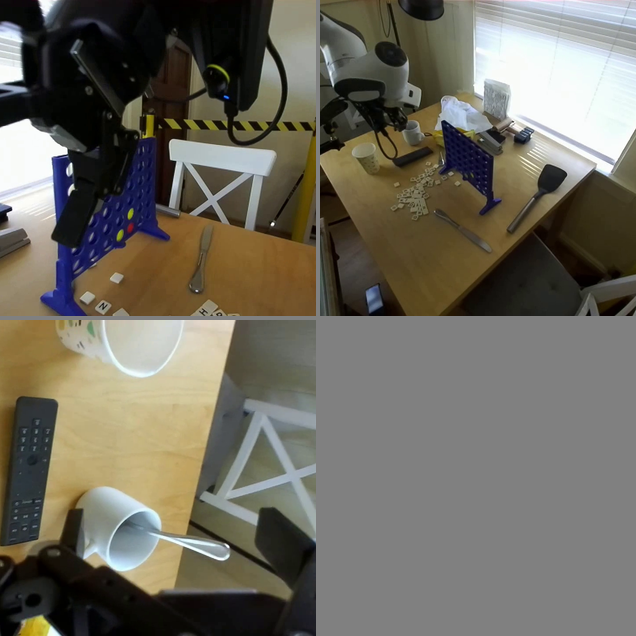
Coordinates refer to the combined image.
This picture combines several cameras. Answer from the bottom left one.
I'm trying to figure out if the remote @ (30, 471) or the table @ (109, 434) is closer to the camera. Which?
the remote

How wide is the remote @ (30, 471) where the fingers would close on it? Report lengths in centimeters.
4.5cm

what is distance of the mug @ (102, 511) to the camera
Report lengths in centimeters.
39.5cm

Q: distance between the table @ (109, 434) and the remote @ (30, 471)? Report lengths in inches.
4.9in

